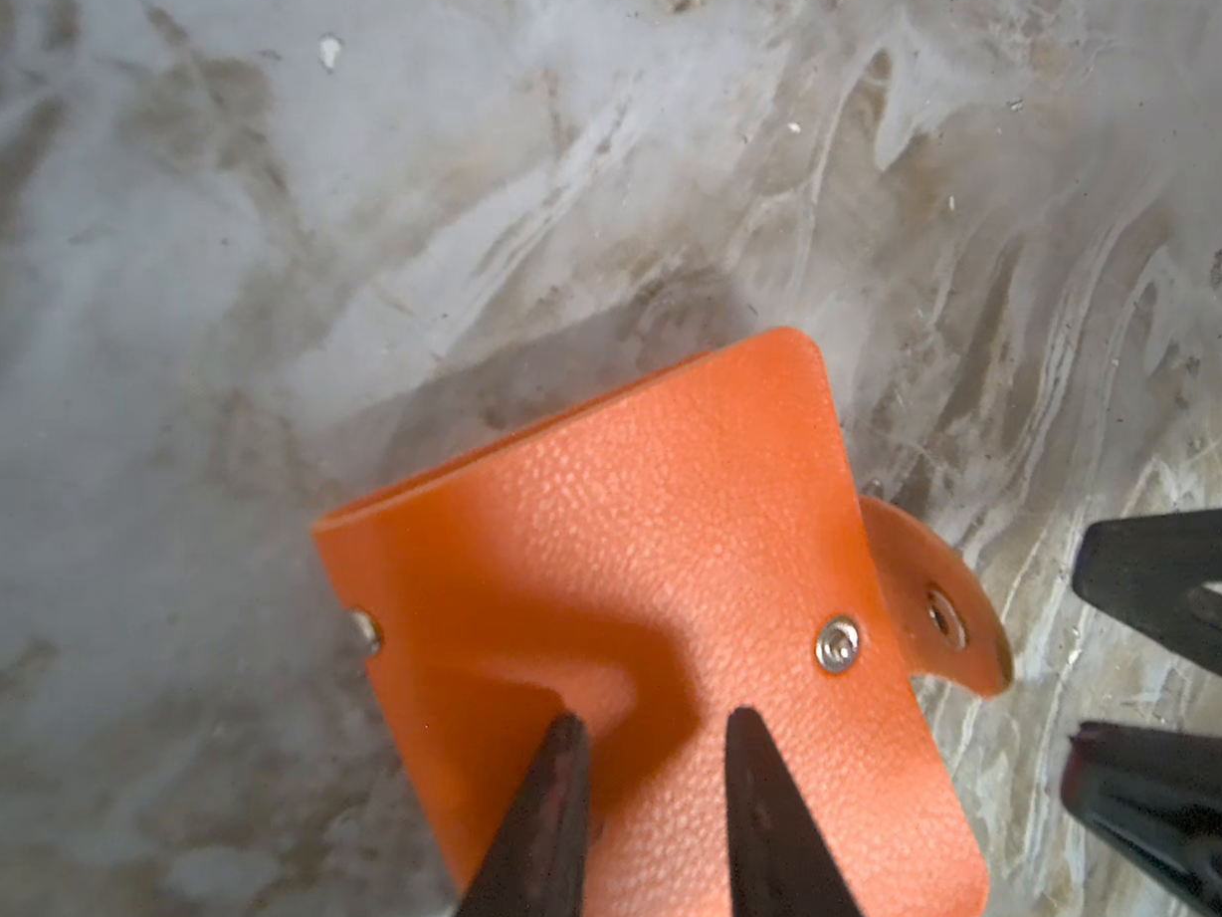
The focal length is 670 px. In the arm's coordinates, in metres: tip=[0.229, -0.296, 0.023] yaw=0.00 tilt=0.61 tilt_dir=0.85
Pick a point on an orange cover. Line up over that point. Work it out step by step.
Orange cover: pixel (618, 570)
Going straight down, the gripper lands at: (636, 747)
Offset right in the picture ≈ -0.002 m
Offset up in the picture ≈ 0.025 m
Picture right, in the arm's axes = (cos(yaw), sin(yaw)) = (cos(0.00), sin(0.00)) = (1.000, 0.000)
Picture up, in the arm's axes = (-sin(yaw), cos(yaw)) = (0.000, 1.000)
Move = offset right × picture right + offset up × picture up = -0.002 × (1.000, 0.000) + 0.025 × (0.000, 1.000) = (-0.002, 0.025) m
New position = tip + move = (0.229, -0.296) + (-0.002, 0.025) = (0.227, -0.271) m
Distance to move = √((-0.002)² + 0.025²) = 0.025 m
Lined up to begin with (within 0.02 m)? 0.025 ≥ 0.02, so no
